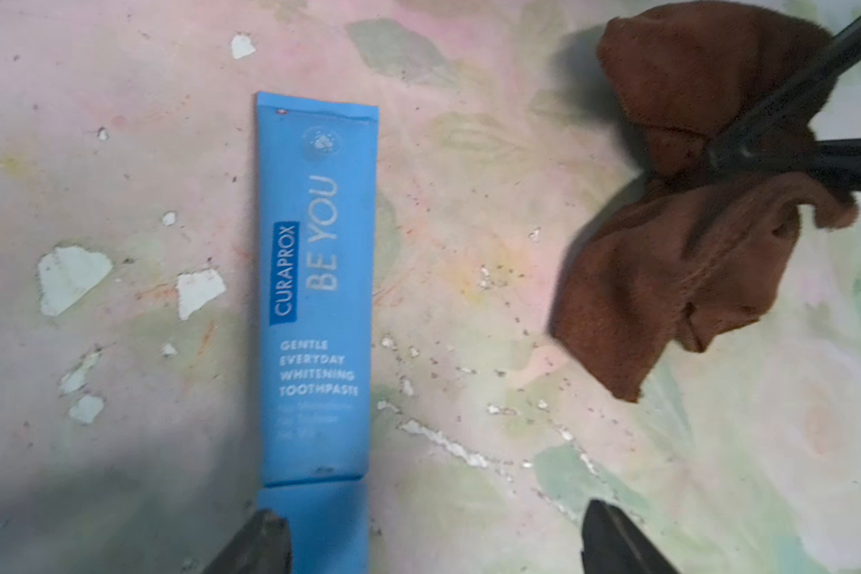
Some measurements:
Input: Suppose the brown cloth at pixel (679, 272) gets bumped leftward in the photo. Does that move it toward the centre?
Output: yes
Input: Is the brown cloth at pixel (679, 272) less or more of a hazard to an arm working on the right side of the view than to one on the left?
Output: more
Input: Which sideways direction, left or right, would bring the gripper nearer to the blue toothpaste tube as the camera sees it?
Output: left
